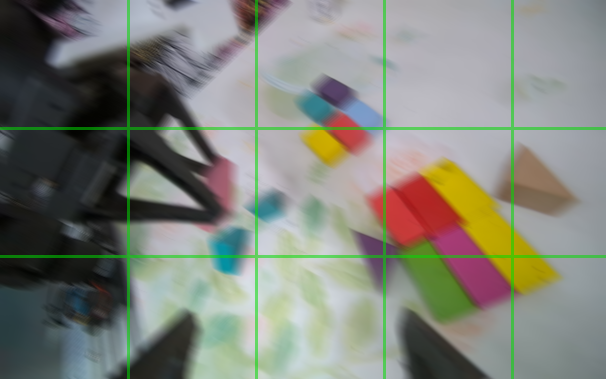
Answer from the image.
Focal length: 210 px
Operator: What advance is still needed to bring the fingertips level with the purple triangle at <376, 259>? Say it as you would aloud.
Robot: nine centimetres
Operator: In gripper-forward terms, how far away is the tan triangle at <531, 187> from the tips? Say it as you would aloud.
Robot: ten centimetres
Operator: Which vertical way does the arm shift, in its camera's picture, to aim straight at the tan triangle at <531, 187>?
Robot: up
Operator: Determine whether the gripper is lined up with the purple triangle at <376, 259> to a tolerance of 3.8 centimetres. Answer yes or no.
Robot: no
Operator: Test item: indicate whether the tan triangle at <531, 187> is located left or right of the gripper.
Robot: right
